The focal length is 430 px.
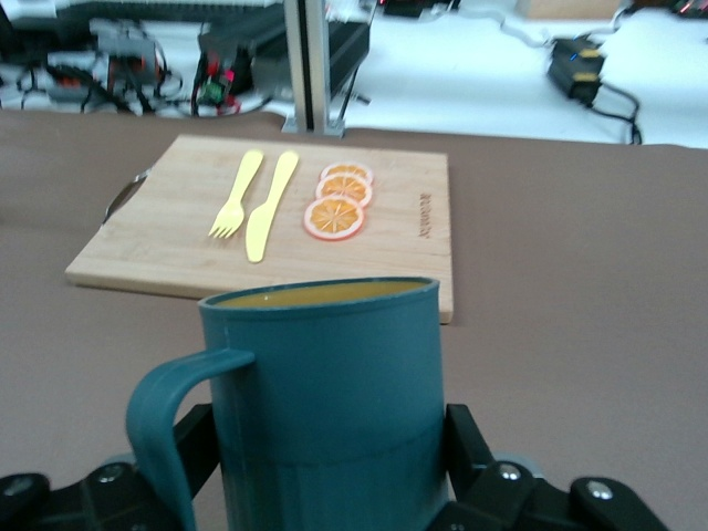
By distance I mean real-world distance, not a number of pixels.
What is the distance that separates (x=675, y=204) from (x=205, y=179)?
50.6 cm

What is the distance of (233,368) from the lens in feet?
0.35

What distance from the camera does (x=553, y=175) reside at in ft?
1.62

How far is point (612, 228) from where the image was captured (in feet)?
1.40

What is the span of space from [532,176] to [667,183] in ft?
0.50

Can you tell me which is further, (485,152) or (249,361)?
(485,152)

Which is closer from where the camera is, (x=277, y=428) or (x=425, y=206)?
(x=277, y=428)

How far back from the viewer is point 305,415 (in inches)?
4.28

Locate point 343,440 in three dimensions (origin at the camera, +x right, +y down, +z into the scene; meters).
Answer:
(-0.004, 0.044, 0.110)

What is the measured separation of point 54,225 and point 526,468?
0.48 m

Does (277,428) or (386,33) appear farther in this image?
(386,33)

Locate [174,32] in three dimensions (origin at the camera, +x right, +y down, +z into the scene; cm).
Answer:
(-38.3, -49.6, 88.7)

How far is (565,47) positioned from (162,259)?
0.77 metres

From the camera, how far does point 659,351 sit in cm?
32.5

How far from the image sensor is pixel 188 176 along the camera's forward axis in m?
0.46

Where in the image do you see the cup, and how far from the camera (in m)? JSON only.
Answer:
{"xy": [332, 387], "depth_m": 0.108}

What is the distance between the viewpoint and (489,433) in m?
0.28

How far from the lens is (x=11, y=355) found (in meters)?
0.32
